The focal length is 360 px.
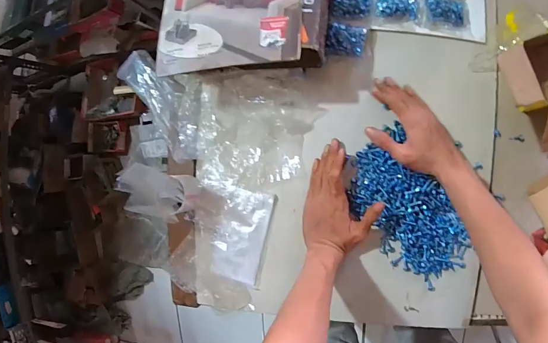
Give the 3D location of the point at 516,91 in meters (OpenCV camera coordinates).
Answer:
(0.286, -0.112, 0.366)

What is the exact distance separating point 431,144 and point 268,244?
0.29 m

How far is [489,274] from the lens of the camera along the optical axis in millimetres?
337

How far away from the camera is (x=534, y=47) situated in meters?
0.48

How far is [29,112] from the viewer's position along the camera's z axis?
4.555 feet

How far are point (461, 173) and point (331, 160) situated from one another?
0.604 ft

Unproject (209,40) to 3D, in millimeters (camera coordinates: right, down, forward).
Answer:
(-95, -180, 474)

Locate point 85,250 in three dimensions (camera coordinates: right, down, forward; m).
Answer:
(-0.911, 0.316, 1.526)

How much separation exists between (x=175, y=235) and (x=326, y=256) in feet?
0.88

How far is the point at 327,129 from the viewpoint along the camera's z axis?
543 mm

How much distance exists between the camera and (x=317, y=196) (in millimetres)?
517

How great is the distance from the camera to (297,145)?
55.9 centimetres

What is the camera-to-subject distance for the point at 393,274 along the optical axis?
0.52m

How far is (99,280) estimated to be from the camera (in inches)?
60.29

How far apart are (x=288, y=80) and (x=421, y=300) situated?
0.40 m

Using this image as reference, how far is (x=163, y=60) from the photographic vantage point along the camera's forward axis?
0.49 meters
